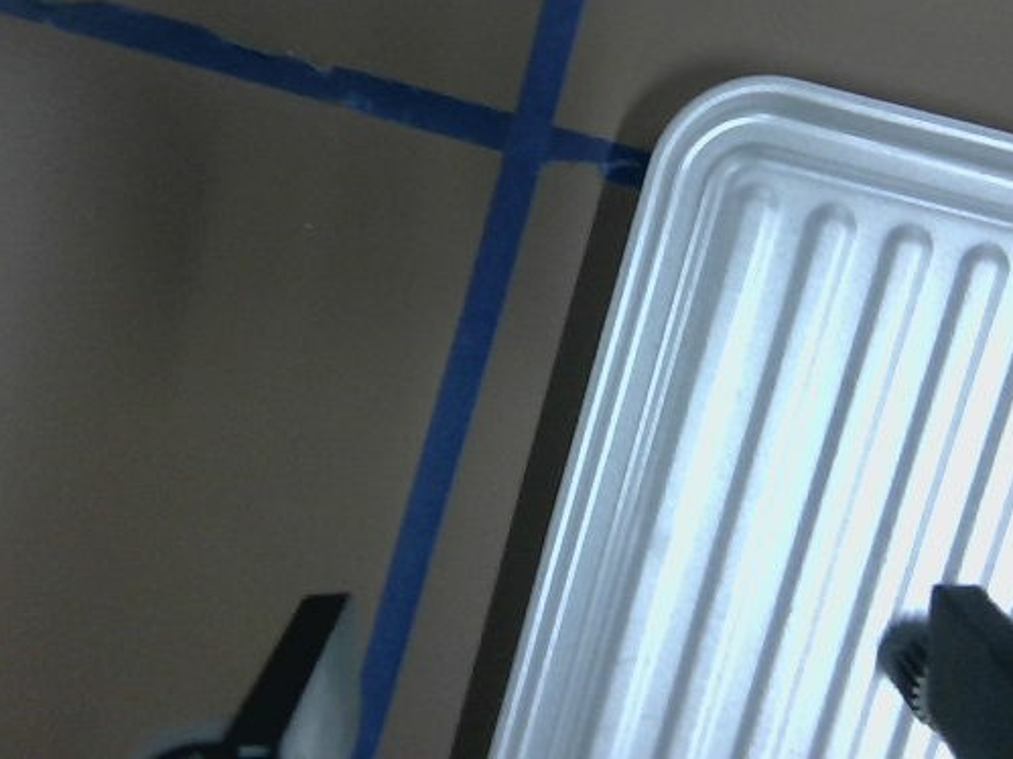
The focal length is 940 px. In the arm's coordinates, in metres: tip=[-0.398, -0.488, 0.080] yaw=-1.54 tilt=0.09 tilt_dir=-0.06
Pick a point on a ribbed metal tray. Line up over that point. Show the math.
Ribbed metal tray: at (908, 352)
Where the gripper would land: (611, 487)
Offset right in the picture ≈ 0.077 m
Offset up in the picture ≈ 0.034 m
Picture right, in the arm's axes = (cos(yaw), sin(yaw)) = (cos(-1.54), sin(-1.54)) = (0.031, -1.000)
Picture up, in the arm's axes = (-sin(yaw), cos(yaw)) = (1.000, 0.031)
Move = offset right * picture right + offset up * picture up = 0.077 * (0.031, -1.000) + 0.034 * (1.000, 0.031) = (0.036, -0.076) m
Target = tip + move = (-0.398, -0.488) + (0.036, -0.076) = (-0.362, -0.564) m
Distance to move = sqrt(0.036^2 + (-0.076)^2) = 0.084 m
Lined up already (within 0.02 m)? 0.084 >= 0.02, so no
